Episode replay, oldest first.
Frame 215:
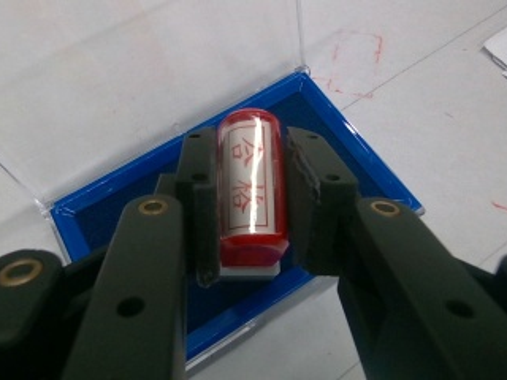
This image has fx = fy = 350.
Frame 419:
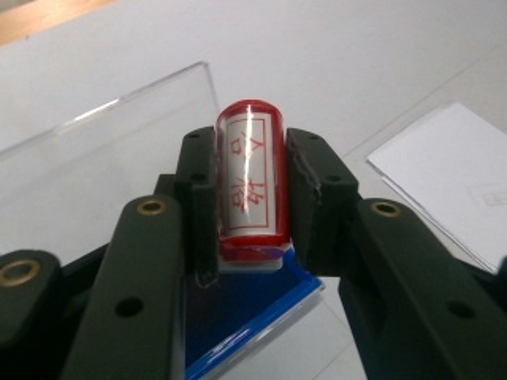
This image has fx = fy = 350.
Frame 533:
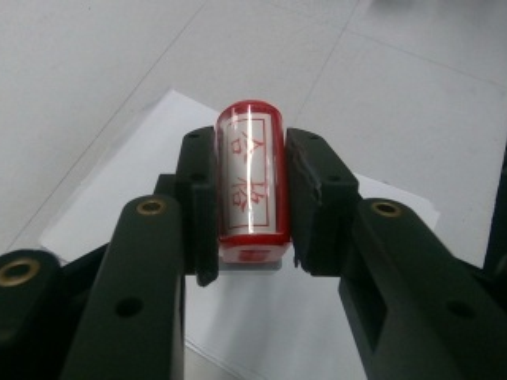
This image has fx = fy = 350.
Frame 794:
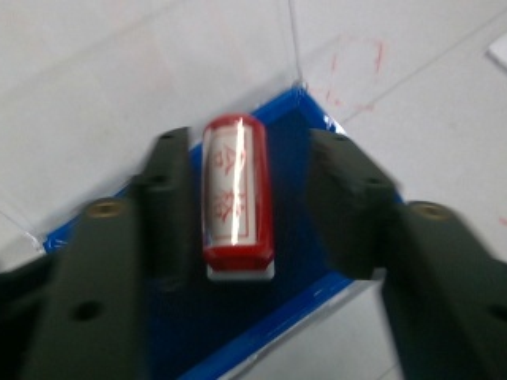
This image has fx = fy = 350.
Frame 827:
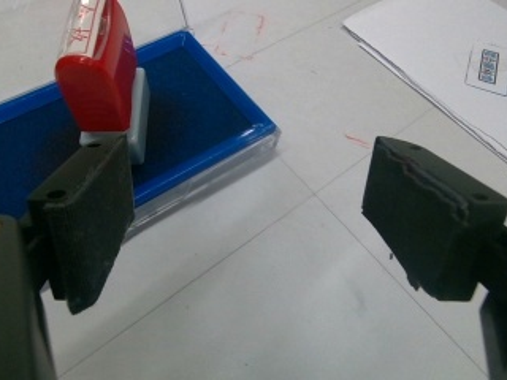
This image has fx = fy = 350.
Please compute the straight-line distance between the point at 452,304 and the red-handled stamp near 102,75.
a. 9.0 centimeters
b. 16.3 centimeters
b

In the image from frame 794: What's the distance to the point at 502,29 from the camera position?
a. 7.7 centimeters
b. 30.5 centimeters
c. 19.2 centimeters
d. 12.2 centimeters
c

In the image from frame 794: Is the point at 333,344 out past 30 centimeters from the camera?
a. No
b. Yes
a

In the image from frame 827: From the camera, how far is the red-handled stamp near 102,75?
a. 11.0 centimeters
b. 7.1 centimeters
a

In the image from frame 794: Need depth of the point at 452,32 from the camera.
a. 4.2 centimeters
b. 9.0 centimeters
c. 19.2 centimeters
c

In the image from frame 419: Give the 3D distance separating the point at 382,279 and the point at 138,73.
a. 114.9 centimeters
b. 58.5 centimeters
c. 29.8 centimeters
c

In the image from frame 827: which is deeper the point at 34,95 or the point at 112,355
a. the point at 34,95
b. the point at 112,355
a

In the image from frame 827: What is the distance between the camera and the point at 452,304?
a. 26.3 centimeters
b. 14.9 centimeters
b

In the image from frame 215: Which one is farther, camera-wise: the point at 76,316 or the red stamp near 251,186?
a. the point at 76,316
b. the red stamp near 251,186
b

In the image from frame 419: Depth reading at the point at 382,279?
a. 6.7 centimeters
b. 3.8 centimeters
a

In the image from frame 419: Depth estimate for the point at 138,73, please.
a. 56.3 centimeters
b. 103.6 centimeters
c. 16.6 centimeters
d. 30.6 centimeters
d

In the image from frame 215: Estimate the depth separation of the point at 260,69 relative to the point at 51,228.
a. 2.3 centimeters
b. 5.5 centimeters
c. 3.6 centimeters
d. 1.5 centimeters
c

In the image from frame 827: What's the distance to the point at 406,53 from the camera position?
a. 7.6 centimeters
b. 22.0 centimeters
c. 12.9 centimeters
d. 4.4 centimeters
b

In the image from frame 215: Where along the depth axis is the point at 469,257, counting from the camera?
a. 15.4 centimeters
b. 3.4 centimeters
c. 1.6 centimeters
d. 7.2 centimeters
a

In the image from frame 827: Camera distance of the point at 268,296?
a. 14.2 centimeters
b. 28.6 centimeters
a

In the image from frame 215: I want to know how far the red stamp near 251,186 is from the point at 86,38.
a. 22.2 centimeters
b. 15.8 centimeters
b

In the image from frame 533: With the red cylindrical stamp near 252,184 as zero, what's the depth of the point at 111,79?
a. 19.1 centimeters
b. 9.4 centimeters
b

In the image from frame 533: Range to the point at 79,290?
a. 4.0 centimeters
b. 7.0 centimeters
b

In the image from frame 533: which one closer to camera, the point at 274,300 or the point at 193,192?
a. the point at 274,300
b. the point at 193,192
b

